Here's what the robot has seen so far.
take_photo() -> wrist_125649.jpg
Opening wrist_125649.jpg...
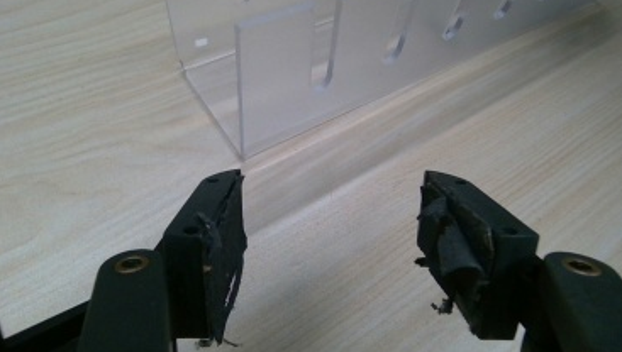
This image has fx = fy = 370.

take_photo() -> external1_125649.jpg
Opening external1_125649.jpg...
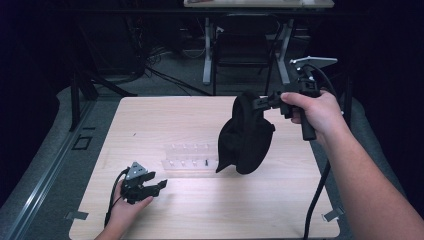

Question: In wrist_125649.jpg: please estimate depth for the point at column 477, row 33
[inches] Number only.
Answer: 7.8

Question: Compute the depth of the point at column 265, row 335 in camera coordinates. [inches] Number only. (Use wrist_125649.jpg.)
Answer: 4.9

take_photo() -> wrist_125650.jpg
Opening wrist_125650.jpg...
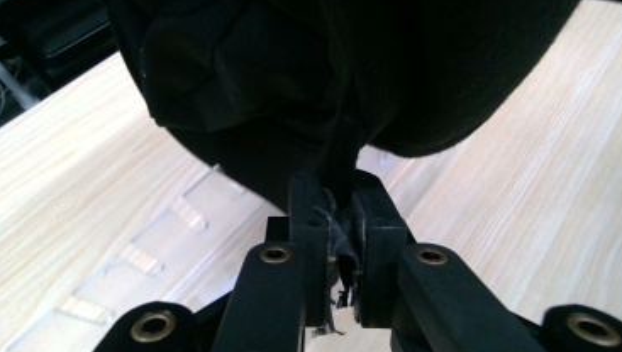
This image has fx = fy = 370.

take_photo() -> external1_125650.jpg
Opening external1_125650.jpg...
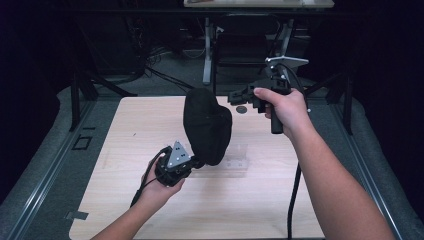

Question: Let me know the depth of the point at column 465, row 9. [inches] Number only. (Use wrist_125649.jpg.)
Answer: 6.7

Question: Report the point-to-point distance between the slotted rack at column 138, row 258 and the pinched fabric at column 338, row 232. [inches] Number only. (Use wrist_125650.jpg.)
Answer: 6.3

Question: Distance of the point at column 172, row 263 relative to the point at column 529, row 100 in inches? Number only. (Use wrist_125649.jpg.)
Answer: 8.4

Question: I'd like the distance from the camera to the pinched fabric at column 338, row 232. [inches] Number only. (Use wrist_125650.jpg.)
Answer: 3.8

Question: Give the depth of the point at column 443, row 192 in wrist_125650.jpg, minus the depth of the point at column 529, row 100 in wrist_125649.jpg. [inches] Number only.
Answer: 2.7

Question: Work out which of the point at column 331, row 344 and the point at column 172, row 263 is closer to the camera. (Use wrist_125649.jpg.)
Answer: point at column 172, row 263

